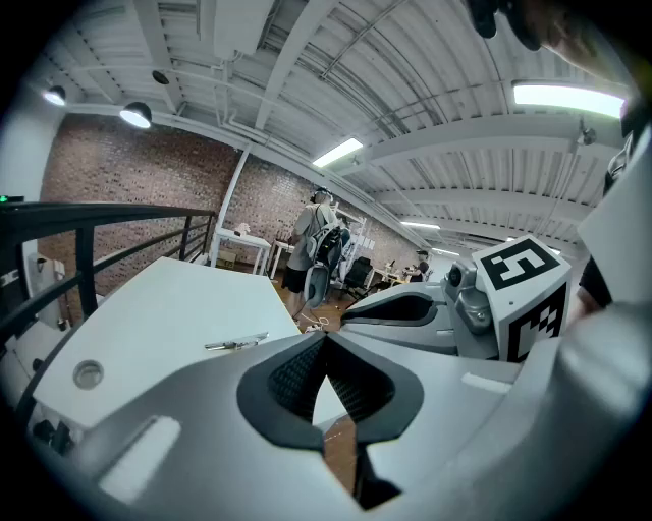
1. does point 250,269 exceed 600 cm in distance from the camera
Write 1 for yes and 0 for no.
0
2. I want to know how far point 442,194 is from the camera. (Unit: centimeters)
approximately 259.3 cm
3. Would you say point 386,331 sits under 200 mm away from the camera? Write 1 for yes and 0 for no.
1
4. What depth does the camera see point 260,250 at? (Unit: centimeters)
approximately 270.5 cm
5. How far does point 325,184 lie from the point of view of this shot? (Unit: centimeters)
approximately 359.1 cm
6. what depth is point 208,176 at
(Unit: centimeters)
approximately 235.9 cm
